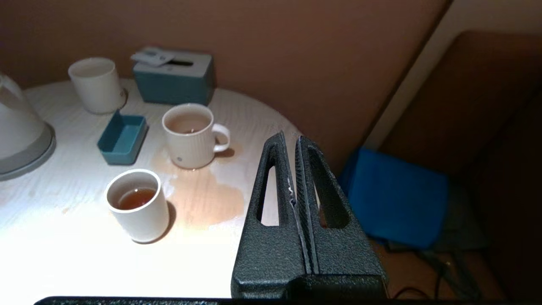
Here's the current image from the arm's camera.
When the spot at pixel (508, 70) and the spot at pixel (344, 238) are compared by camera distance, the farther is the spot at pixel (508, 70).
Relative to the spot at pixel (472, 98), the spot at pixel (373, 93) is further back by 110 mm.
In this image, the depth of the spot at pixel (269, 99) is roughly 792 mm.
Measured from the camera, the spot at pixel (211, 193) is 503 mm away.
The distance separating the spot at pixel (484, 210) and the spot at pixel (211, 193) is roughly 713 mm.
